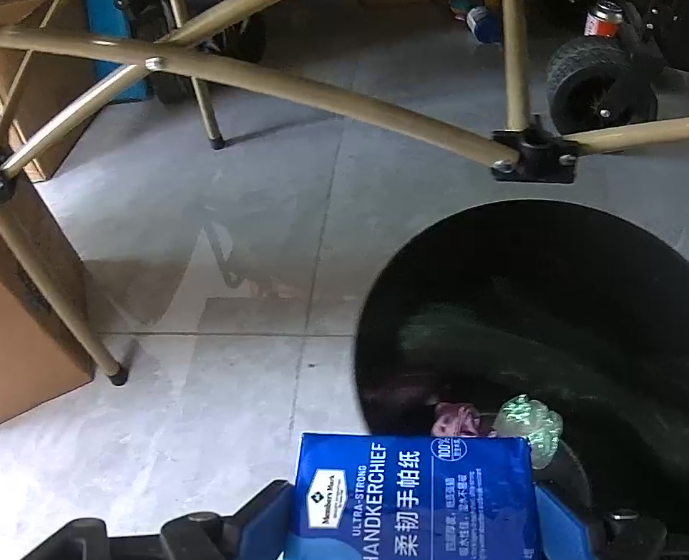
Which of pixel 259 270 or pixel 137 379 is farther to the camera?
pixel 259 270

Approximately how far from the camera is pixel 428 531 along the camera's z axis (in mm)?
122

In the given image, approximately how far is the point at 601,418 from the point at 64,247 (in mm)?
662

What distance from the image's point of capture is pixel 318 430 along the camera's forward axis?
1.691 ft

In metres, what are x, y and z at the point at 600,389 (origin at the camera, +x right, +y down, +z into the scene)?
(0.206, 0.085, 0.389)

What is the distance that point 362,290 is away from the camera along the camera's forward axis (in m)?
0.619

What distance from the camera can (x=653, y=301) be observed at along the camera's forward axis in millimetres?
297

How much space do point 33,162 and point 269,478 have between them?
0.715 m

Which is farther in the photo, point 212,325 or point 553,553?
point 212,325

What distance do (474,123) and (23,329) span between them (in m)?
0.684

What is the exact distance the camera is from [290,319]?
604 millimetres

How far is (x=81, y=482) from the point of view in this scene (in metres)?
0.505

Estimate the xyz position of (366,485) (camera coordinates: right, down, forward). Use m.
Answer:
(0.005, 0.054, 0.134)

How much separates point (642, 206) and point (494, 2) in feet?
2.040

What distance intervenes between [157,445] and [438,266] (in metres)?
0.375

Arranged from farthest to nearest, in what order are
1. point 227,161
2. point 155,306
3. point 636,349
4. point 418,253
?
1. point 227,161
2. point 155,306
3. point 636,349
4. point 418,253

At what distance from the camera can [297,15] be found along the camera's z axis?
1139mm

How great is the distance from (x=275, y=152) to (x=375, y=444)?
71.1cm

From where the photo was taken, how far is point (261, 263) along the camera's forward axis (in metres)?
0.663

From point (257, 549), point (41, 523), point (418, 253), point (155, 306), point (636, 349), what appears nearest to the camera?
point (257, 549)

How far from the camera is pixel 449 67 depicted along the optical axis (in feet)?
3.015

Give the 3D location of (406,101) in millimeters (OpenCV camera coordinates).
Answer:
(95, -300, 855)
